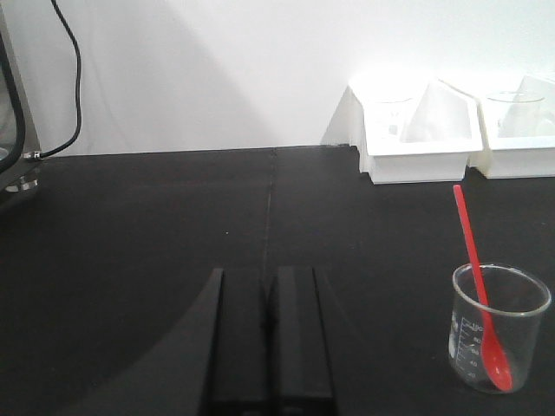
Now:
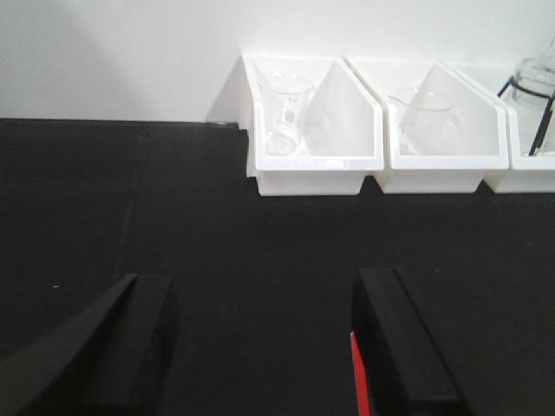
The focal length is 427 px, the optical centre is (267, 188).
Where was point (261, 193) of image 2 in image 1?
[374, 182]
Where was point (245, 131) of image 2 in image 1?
[355, 146]
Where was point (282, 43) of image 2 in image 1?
[382, 73]
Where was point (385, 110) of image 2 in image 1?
[478, 103]
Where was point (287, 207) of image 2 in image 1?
[398, 189]
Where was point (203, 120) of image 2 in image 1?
[318, 144]
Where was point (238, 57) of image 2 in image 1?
[346, 88]
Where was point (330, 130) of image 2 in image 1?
[431, 136]
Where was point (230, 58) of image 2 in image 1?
[338, 90]
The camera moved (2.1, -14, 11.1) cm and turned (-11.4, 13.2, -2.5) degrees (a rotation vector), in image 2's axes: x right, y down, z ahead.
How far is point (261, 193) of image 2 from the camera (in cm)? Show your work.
Same point in image 1: (374, 182)
Lens distortion: small
Without the rotation = (374, 182) rotated by (11.4, -13.2, 2.5) degrees = (276, 99)
Parallax in y = 99 − 193 = -94 px
Pixels from centre = 99 − 188 = -89 px
Depth = (focal length × move down − pixels from centre × move ahead) ÷ parallax = (427 × (-14) − (-89) × 11.1) ÷ (-94) = (-5978 − (-987.9)) ÷ (-94) = -4990.1 ÷ (-94) = 53.1 cm
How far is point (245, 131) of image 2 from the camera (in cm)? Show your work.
Same point in image 1: (355, 146)
Lens distortion: small
Without the rotation = (355, 146) rotated by (11.4, -13.2, 2.5) degrees = (260, 61)
Parallax in y = 61 − 131 = -70 px
Pixels from centre = 61 − 188 = -127 px
Depth = (focal length × move down − pixels from centre × move ahead) ÷ parallax = (427 × (-14) − (-127) × 11.1) ÷ (-70) = (-5978 − (-1409.7)) ÷ (-70) = -4568.3 ÷ (-70) = 65.3 cm
